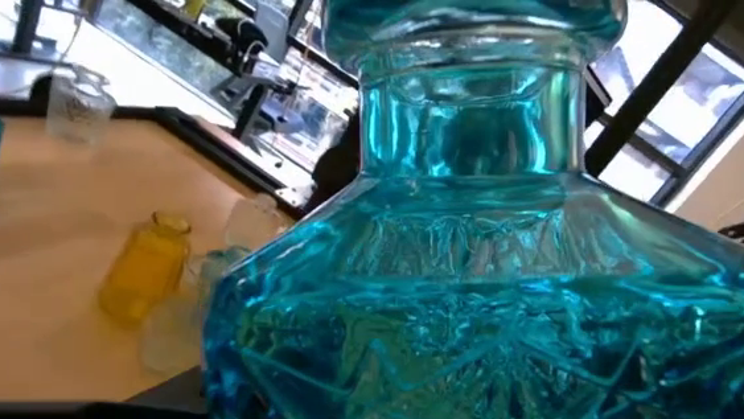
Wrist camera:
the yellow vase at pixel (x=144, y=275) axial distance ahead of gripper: 0.272 m
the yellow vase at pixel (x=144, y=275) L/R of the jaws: Left
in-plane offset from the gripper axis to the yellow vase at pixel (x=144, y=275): Left: 0.269 m; down: 0.112 m
